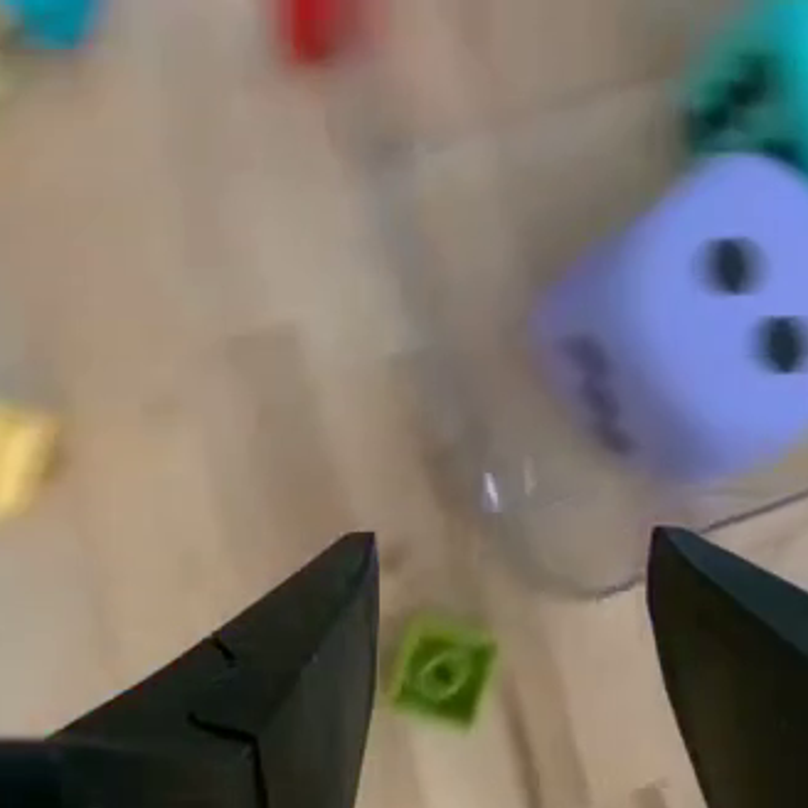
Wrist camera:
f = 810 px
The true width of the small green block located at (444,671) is 3.1 cm.
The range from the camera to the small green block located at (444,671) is 27.5 cm.
